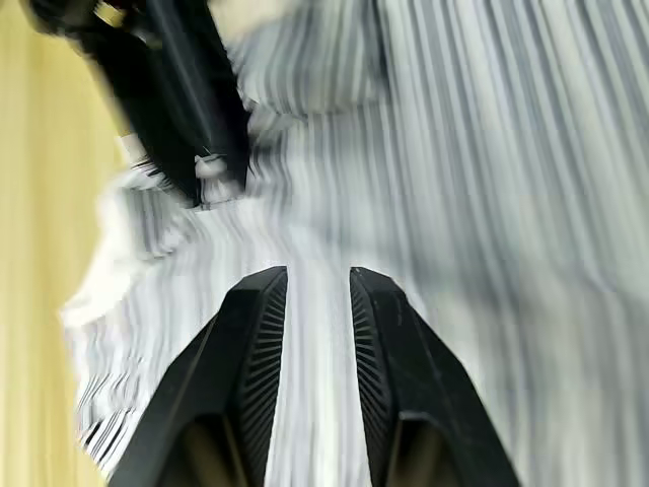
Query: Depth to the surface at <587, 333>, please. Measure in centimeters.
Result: About 12.4 cm.
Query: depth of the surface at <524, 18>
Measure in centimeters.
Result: 15.0 cm.
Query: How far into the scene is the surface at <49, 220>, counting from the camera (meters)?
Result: I'd estimate 0.325 m.
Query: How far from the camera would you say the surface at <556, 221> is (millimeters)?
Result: About 134 mm.
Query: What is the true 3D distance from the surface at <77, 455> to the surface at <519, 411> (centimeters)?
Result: approx 31.7 cm
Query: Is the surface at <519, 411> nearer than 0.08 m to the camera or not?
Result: No.
